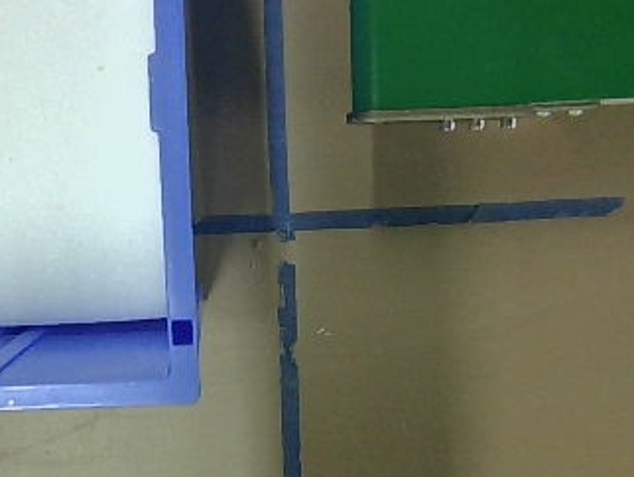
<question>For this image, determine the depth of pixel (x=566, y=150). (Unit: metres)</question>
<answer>0.511 metres</answer>
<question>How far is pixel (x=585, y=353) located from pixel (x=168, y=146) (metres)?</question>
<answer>0.280 metres</answer>
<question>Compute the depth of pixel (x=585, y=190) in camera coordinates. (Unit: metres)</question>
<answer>0.513 metres</answer>
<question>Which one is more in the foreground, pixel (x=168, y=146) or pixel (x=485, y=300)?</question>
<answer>pixel (x=168, y=146)</answer>
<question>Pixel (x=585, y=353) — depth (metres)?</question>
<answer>0.519 metres</answer>
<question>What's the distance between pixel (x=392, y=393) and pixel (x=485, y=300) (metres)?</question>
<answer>0.072 metres</answer>
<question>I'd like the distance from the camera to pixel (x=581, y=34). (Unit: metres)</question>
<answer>0.436 metres</answer>
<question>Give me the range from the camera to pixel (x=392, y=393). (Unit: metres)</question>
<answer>0.510 metres</answer>
